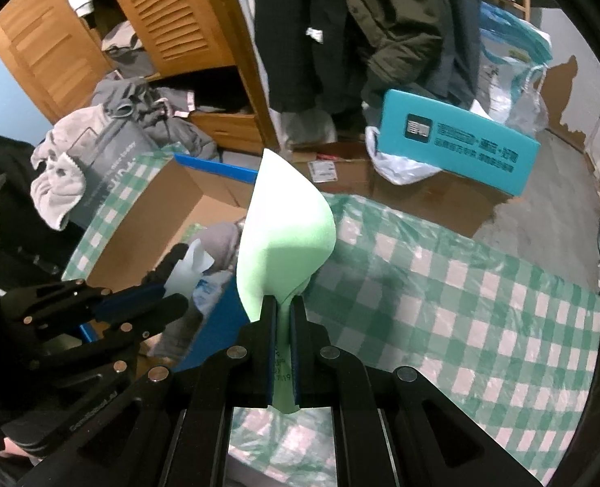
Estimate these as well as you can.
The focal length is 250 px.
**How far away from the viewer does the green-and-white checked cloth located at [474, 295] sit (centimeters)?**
roughly 28.5 cm

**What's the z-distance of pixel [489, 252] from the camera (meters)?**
roughly 0.287 m

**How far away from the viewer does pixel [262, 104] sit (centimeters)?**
roughly 75.1 cm

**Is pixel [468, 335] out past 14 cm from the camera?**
yep

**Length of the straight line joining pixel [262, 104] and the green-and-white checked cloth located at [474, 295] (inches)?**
roughly 31.6 in

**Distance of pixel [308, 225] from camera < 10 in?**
yep

